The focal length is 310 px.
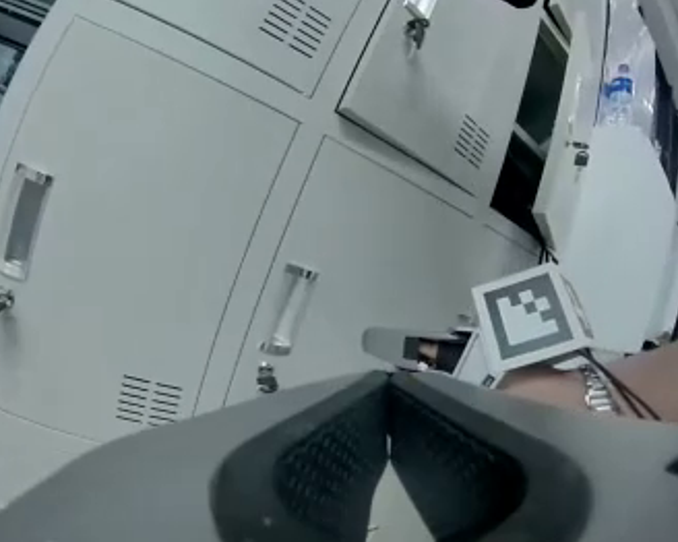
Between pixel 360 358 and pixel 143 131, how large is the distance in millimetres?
362

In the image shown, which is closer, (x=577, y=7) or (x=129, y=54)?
(x=129, y=54)

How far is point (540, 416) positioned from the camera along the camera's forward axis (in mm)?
66

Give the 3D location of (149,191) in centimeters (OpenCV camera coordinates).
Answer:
(-18.2, -7.1, 27.3)

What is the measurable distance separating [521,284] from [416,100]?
10.54 inches

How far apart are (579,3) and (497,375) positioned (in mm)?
841

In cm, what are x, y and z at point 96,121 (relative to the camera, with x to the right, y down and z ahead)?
(-22.9, -12.9, 23.5)

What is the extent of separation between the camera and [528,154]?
54.6cm

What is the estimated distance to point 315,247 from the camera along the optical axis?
35.4cm

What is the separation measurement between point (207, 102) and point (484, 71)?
39.3 centimetres

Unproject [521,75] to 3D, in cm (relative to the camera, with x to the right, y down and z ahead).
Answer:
(31.3, -33.4, 41.9)

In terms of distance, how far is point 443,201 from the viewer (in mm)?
412

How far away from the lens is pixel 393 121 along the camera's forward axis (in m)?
0.34

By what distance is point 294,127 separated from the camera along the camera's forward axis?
1.017ft

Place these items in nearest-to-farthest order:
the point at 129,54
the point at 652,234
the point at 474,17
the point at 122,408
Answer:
the point at 129,54 < the point at 122,408 < the point at 474,17 < the point at 652,234

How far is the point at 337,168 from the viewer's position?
341 mm

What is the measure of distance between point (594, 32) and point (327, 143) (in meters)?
0.79

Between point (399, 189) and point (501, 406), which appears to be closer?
point (501, 406)

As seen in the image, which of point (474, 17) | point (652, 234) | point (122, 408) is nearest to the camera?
point (122, 408)

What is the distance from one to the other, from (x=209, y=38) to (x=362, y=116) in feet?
0.60

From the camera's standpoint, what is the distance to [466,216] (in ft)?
1.43

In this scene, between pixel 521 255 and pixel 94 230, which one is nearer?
pixel 94 230

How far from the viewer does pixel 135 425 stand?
321 mm
